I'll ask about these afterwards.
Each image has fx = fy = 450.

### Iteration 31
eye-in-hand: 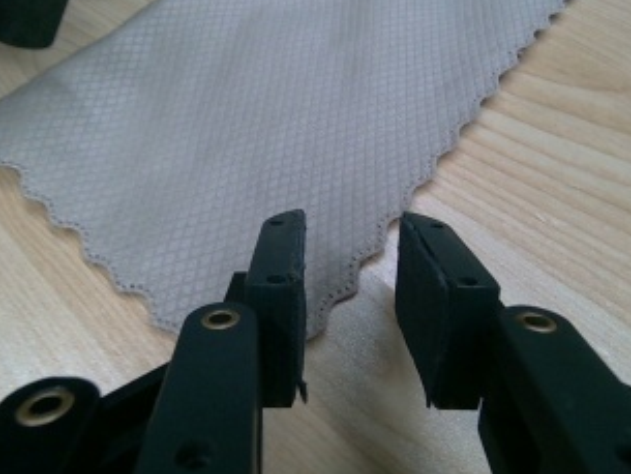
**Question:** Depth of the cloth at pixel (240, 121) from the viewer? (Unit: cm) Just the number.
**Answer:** 15

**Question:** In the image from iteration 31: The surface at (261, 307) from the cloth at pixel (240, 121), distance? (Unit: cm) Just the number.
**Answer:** 9

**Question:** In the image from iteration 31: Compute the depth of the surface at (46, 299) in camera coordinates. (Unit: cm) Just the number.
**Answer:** 12


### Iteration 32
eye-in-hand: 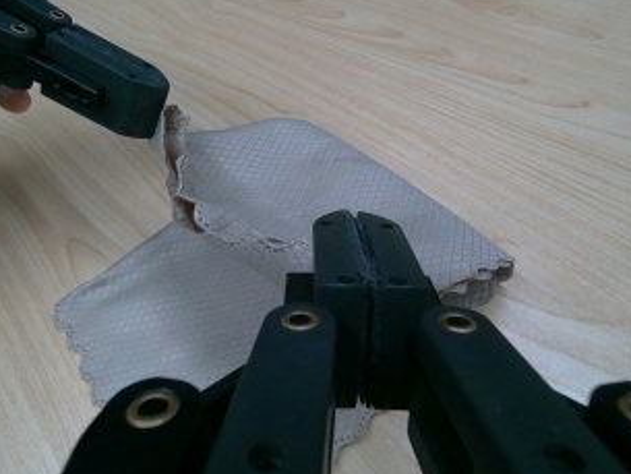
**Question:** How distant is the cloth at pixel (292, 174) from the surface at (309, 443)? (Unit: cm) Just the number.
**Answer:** 14

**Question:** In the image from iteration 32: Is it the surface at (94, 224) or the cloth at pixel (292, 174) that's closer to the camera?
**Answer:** cloth at pixel (292, 174)

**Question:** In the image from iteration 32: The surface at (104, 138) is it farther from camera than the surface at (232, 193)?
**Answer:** Yes

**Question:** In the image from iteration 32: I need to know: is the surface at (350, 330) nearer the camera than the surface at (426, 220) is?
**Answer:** Yes

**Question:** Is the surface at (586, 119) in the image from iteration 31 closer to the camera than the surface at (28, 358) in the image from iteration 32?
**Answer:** Yes

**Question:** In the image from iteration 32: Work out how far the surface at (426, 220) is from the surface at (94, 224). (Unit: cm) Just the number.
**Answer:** 16

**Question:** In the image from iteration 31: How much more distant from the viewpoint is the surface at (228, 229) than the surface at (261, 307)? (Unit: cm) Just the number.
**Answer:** 5

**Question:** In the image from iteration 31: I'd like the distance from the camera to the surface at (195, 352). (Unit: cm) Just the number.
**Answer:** 6

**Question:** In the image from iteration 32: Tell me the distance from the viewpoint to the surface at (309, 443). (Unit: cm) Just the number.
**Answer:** 5

